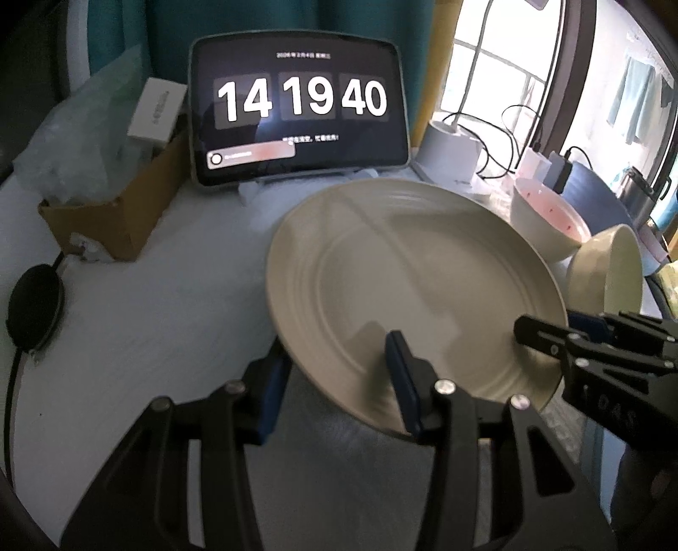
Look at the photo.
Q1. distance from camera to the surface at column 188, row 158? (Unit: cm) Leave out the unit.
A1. 24.0

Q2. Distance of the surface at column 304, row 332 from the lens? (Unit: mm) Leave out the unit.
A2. 116

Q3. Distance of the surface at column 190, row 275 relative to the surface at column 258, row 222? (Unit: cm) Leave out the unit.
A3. 7.7

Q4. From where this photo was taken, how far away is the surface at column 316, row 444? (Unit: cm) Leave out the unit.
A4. 11.7

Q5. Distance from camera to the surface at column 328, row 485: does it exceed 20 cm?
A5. Nope

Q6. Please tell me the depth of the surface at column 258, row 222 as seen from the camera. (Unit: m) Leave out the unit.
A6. 0.220

